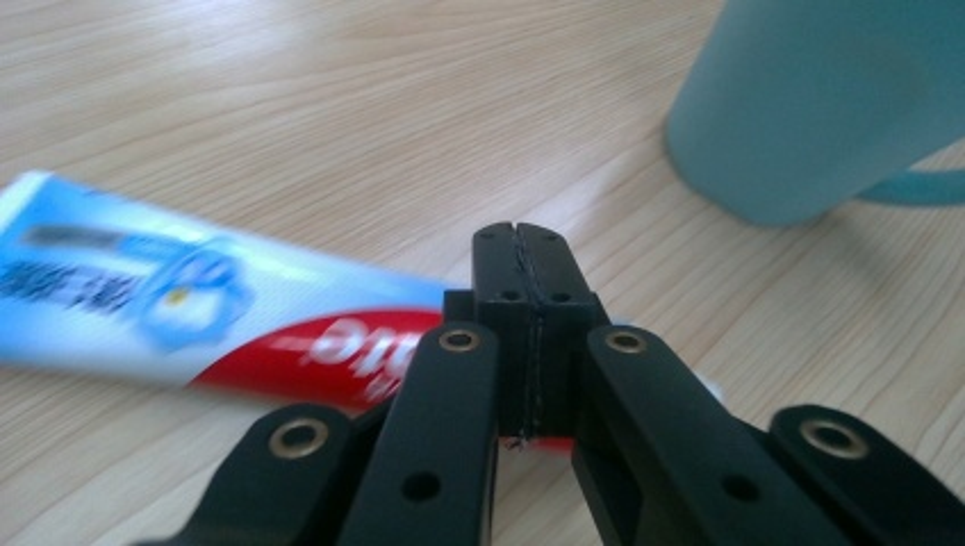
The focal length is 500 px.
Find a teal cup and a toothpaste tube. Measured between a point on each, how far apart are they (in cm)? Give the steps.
Teal cup: pixel (818, 103), depth ≈ 13.9 cm
Toothpaste tube: pixel (149, 294), depth ≈ 12.5 cm
Difference across the image ≈ 18.8 cm
Depth difference = 13.9 − 12.5 = 1.4 cm
Straight-line distance = √(difference across the image² + depth difference²) = √(18.8² + 1.4²) = 18.9 cm
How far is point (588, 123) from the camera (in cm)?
20.1
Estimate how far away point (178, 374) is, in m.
0.122
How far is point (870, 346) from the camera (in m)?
0.176
